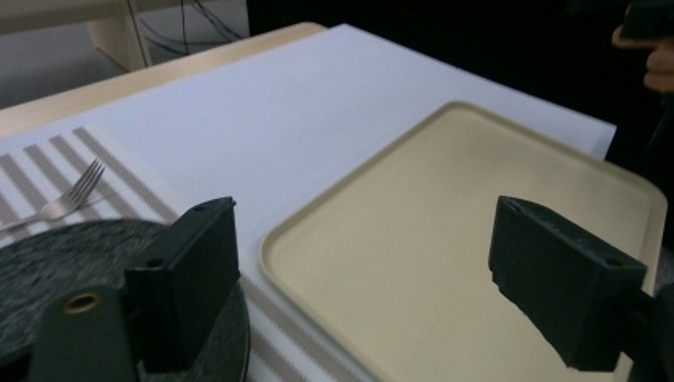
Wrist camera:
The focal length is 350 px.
Looking through the camera, the beige tray at (479, 239) is about 12.7 inches away.
Looking through the camera, the spot at (7, 220) is about 11.3 inches away.
Looking through the camera, the plate at (50, 263) is about 9.7 inches away.
